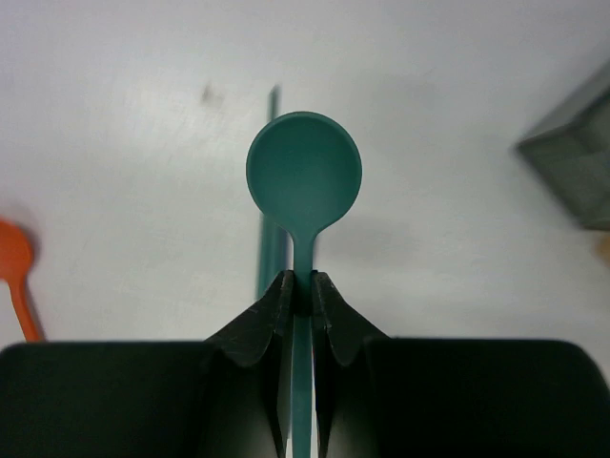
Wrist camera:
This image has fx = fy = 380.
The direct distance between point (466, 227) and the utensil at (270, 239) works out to 12.5 cm.
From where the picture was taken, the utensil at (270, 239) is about 23.8 cm away.
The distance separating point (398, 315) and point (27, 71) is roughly 28.3 cm.
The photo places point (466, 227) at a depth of 23.8 cm.
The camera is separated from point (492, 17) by 23.5 cm.
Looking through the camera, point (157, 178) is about 23.8 cm away.
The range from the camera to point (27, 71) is 23.6 cm.
